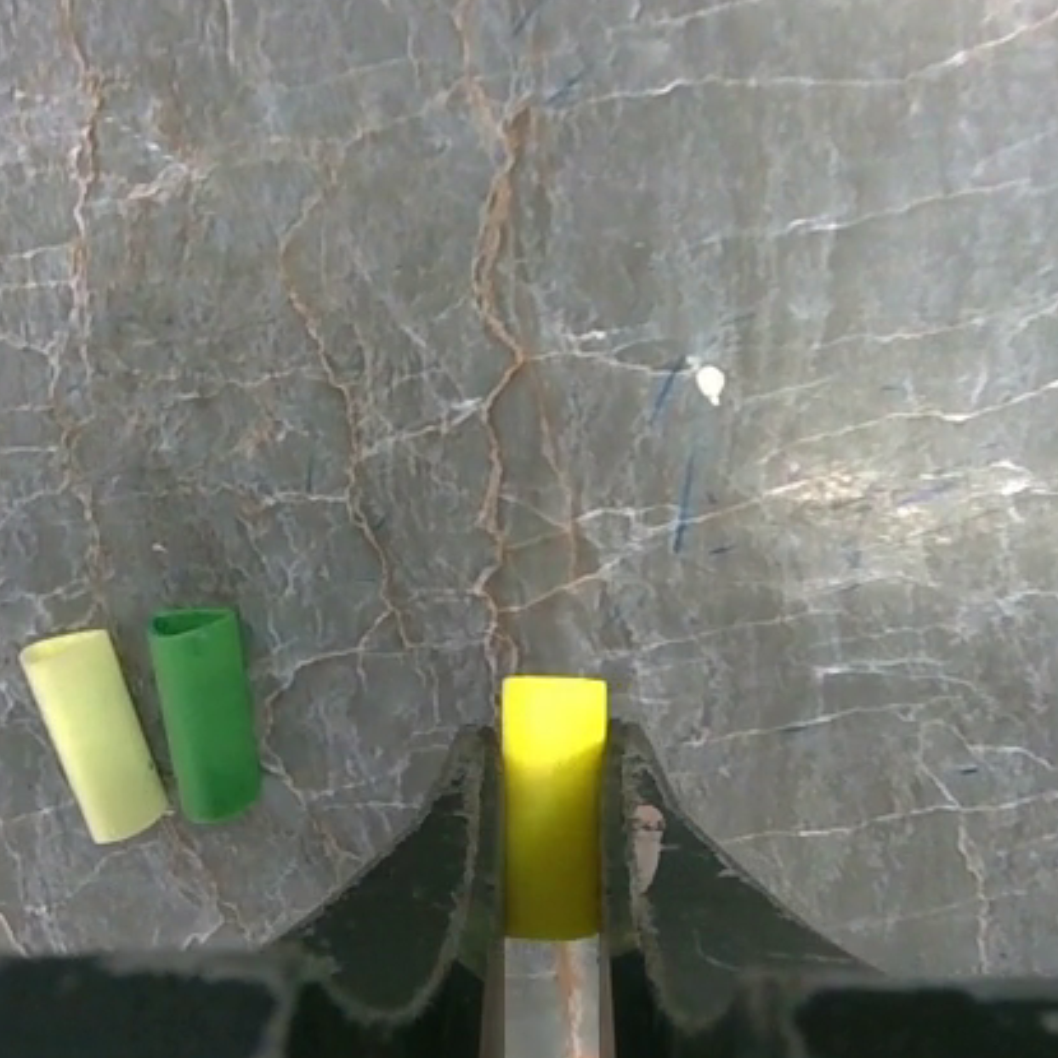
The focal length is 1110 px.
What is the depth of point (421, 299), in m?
0.15
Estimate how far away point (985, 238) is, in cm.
14.0
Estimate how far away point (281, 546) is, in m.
0.16
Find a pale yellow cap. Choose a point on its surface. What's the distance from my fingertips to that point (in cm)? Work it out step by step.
Where the fingertips would meet: pixel (558, 748), depth ≈ 14.9 cm
Pale yellow cap: pixel (72, 664), depth ≈ 15.9 cm
Ahead = object depth - fingertip depth = 15.9 - 14.9 = 1.0 cm
Right of the fingertips ≈ -7.0 cm
Down from the fingertips ≈ -1.1 cm
Total distance = √(ahead² + right² + down²) = √(1.0² + (-7.0)² + (-1.1)²) = 7.2 cm
